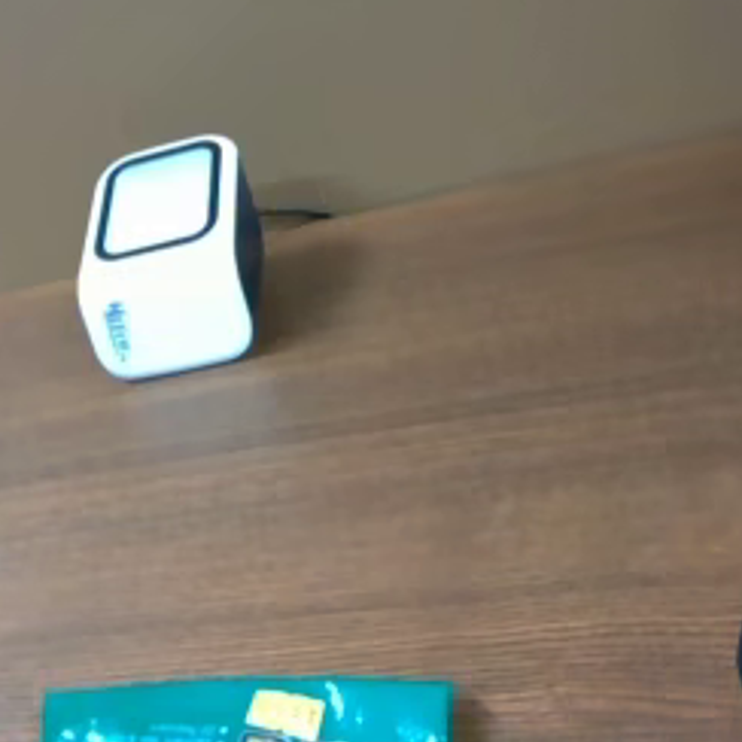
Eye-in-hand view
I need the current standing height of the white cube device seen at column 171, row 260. Around 85 millimetres
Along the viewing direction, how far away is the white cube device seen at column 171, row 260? Around 508 millimetres
